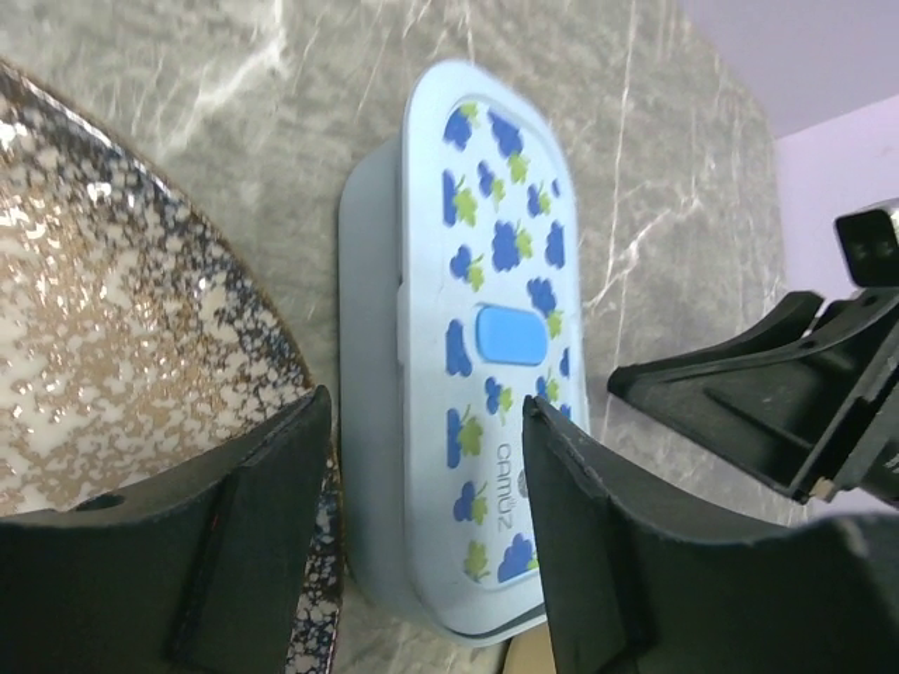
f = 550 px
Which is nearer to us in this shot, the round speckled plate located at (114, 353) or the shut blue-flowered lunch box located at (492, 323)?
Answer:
The round speckled plate is closest.
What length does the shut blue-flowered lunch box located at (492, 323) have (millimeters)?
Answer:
Somewhere around 185 mm.
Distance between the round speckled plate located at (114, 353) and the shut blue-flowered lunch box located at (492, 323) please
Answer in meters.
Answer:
Best guess: 0.111 m.
